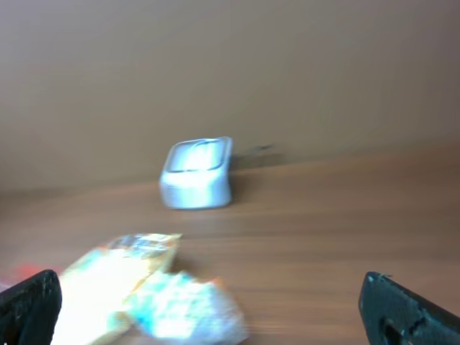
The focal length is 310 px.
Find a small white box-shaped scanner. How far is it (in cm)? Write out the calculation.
Position in the image: (195, 188)
Opposite edges: (162, 172), (228, 172)
Span in pixels = 228 - 162 = 66 px
True span ~ 12.1 cm
Distance = focal length * true span / span in pixels = 310 * 12.1 / 66 = 56.8 cm
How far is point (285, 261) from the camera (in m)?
0.377
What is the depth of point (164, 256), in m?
0.394
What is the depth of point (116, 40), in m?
0.629
